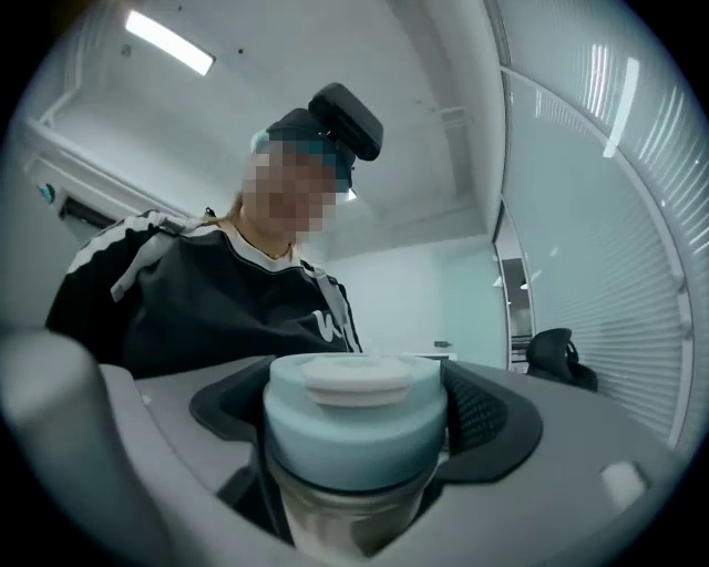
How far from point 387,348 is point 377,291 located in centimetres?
83.3

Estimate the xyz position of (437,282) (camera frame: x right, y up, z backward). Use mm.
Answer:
(1037, -35, -2107)

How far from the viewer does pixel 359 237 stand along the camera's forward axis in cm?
298.6

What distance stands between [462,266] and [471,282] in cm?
24.8

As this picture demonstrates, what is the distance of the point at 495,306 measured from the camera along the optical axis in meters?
1.668

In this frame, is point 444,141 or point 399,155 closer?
point 444,141

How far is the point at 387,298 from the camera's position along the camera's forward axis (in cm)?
240.5

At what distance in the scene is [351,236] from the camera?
309.1cm

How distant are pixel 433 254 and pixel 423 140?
150.3 centimetres

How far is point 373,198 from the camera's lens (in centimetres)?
266.5

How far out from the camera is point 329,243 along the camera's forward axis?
131.05 inches

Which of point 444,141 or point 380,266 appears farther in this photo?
point 380,266

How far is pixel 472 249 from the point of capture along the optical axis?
1970 mm

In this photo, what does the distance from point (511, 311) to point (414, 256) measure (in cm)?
145.0

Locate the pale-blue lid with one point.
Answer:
(355, 412)

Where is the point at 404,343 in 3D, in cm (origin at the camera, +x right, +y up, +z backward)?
(60.8, -84.1, -209.6)

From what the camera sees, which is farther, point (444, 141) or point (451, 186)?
point (451, 186)

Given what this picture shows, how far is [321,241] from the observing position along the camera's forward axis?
3.260 m
